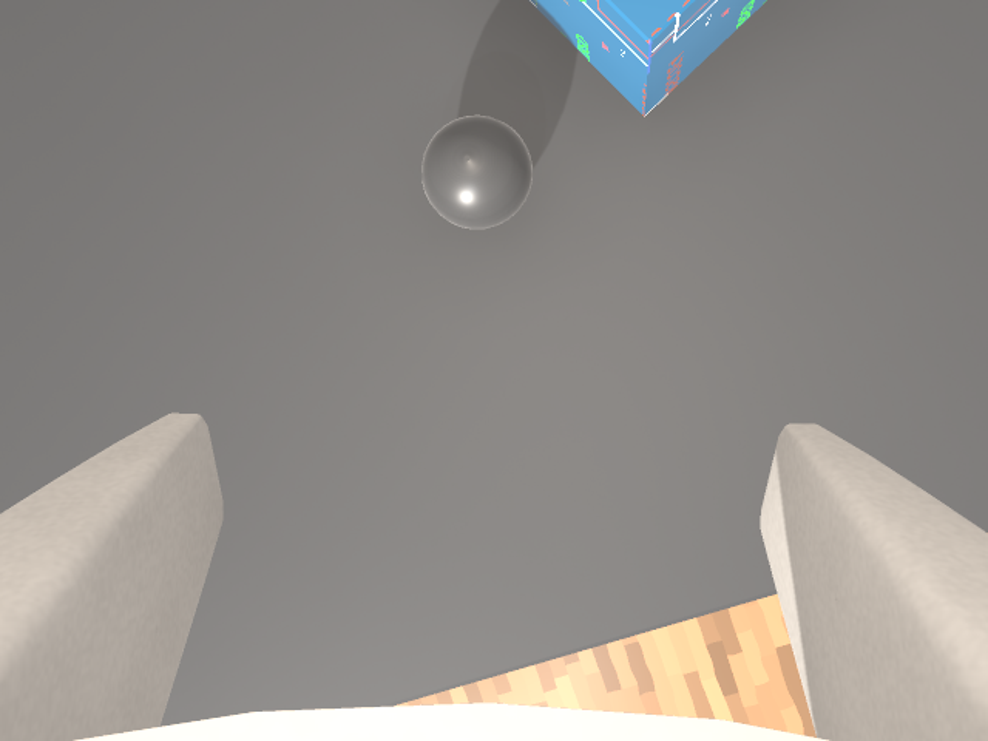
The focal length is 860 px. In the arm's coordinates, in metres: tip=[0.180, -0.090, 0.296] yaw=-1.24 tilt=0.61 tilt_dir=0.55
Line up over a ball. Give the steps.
Ball: pixel (476, 172)
Where the gripper would land if lowered vertically: (584, 419)
Offset right in the image: about -0.035 m
Offset up in the image: about 0.083 m
Image right, in the arm's axes = (cos(yaw), sin(yaw)) = (cos(-1.24), sin(-1.24)) = (0.325, -0.946)
Image up, in the arm's axes = (-sin(yaw), cos(yaw)) = (0.946, 0.325)
Move = offset right * image right + offset up * image up = -0.035 * (0.325, -0.946) + 0.083 * (0.946, 0.325) = (0.067, 0.060) m
Goal = tip + move = (0.180, -0.090) + (0.067, 0.060) = (0.247, -0.030) m
Distance to move = sqrt(0.067^2 + 0.060^2) = 0.090 m
Already lined up (within 0.02 m)? 0.090 >= 0.02, so no
